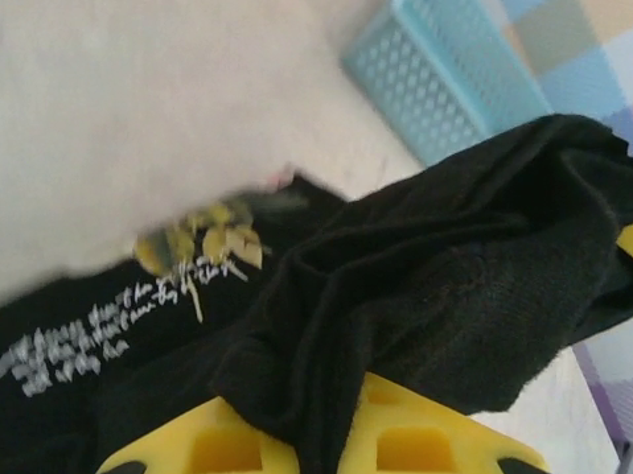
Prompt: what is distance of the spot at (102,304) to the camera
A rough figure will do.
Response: 28cm

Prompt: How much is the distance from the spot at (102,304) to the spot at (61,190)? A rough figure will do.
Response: 7cm

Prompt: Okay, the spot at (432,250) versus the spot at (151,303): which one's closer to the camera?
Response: the spot at (432,250)

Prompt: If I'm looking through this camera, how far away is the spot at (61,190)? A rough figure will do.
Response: 29cm

